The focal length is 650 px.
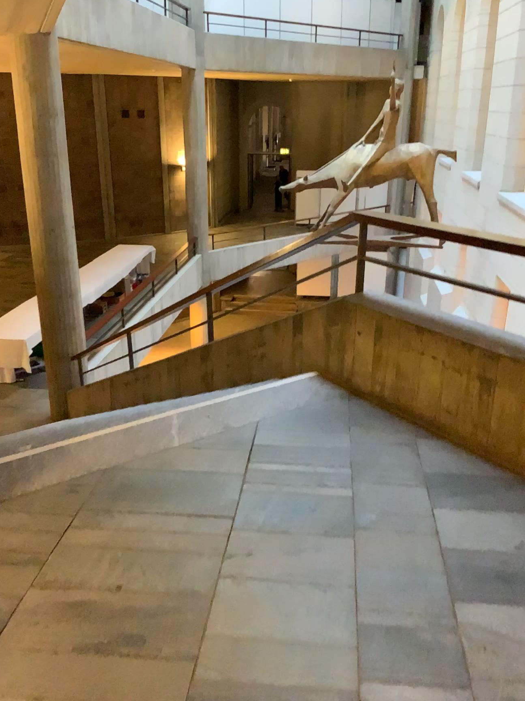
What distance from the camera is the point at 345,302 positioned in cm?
360

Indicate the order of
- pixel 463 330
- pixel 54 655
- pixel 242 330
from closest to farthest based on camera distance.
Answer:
pixel 54 655, pixel 463 330, pixel 242 330

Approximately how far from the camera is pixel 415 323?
319cm

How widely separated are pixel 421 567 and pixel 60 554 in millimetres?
1242

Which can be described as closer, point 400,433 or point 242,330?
point 400,433

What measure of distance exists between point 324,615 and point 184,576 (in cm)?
48

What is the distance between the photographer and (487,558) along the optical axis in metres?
2.23

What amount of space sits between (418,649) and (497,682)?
220mm

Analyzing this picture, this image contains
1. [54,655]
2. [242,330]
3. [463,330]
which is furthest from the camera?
[242,330]

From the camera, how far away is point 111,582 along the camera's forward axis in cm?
215

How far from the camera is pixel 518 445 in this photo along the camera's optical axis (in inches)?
109

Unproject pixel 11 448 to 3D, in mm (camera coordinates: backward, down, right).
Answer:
(-2841, 426, -1089)

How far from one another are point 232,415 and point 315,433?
1.44ft

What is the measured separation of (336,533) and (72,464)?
1197 mm

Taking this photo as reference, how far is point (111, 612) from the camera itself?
2.02 m

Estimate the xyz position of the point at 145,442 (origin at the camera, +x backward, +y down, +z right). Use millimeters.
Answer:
(-3020, 426, -543)

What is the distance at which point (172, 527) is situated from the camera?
241 cm

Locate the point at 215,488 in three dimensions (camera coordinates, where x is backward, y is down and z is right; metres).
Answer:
(-2.66, 0.56, -0.19)

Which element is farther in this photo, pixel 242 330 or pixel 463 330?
pixel 242 330

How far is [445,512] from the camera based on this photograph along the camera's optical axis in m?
2.48

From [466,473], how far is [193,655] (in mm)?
1434

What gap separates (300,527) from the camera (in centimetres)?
241
